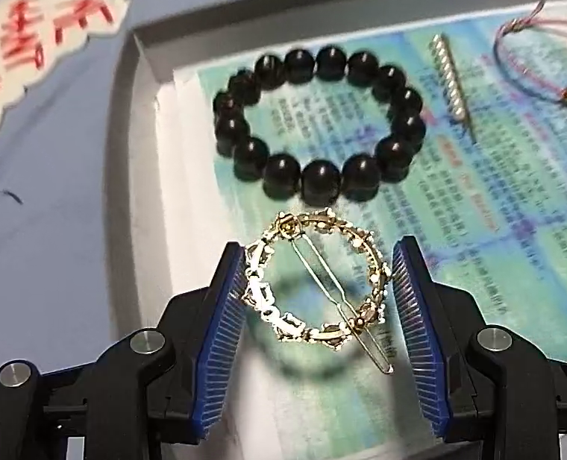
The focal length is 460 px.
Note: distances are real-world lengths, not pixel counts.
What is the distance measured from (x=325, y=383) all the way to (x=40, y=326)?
10.4 cm

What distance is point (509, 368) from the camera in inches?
2.75

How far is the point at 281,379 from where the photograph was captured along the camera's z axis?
0.138m

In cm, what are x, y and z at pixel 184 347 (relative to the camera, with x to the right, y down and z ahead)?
(-1.9, 2.2, 8.3)

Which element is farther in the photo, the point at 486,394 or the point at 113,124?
the point at 113,124

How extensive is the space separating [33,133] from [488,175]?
0.206m

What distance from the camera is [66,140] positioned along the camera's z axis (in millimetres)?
194

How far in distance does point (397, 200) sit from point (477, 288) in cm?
4.4

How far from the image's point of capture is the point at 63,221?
174mm

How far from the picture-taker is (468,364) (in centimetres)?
7.6

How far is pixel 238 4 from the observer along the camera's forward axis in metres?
0.189

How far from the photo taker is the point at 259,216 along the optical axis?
0.168m

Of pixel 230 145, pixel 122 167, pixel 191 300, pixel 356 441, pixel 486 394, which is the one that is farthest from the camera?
pixel 230 145

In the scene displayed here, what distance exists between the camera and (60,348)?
0.487 ft

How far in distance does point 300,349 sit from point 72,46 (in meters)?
0.205

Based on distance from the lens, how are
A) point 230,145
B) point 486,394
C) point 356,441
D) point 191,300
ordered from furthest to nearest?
point 230,145, point 356,441, point 191,300, point 486,394

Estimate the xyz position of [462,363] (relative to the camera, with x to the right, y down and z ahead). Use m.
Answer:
(0.030, 0.025, 0.074)

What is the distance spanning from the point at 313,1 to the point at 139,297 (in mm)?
152

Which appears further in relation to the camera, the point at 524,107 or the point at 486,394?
the point at 524,107

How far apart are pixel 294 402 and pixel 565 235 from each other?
0.114 meters

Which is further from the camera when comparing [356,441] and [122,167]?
[122,167]

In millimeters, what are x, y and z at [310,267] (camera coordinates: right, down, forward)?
(9, 13, 155)

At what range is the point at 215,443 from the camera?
12.8 centimetres
